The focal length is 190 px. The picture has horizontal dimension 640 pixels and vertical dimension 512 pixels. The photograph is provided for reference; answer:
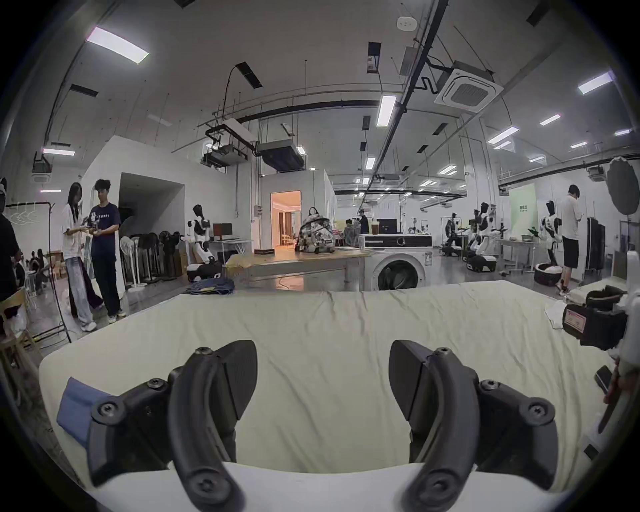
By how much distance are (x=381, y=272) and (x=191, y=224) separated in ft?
11.319

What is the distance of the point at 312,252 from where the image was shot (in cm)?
134.8

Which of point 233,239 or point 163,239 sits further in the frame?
point 233,239

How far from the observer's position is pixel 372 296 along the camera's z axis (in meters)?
0.881

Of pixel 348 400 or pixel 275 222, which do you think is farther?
pixel 275 222

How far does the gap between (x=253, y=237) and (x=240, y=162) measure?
8.728ft

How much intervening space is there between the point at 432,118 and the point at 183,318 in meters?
8.460

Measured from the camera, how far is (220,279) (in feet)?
3.506

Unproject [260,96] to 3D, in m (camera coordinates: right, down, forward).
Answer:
(-1.709, -4.553, 3.978)

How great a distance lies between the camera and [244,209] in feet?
19.407

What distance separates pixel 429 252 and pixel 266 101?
18.721 ft

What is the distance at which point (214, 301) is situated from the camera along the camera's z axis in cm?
78.6

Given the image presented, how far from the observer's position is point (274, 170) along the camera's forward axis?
6.594 metres

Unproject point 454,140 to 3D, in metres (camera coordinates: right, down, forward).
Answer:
(5.173, -4.447, 5.212)

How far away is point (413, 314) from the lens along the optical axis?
25.27 inches

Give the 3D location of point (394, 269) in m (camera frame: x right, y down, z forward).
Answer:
(0.636, 0.113, 1.558)

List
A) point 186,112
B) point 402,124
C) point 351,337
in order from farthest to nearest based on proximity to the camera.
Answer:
1. point 402,124
2. point 186,112
3. point 351,337

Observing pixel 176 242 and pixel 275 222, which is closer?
pixel 176 242

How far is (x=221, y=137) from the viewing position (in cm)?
451.1

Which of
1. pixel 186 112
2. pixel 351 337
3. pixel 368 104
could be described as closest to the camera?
pixel 351 337

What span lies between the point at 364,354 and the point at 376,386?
0.387 ft

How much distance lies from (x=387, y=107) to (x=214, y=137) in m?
4.511

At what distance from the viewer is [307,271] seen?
120.9 cm
